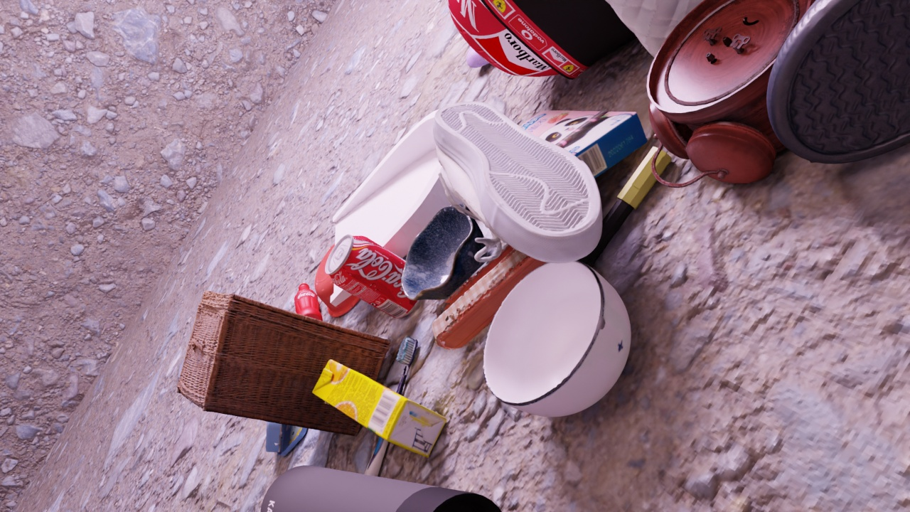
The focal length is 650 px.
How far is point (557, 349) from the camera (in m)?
0.44
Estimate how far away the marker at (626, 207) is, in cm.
53.3
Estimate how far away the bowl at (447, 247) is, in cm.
67.7
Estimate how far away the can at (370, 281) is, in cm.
74.3
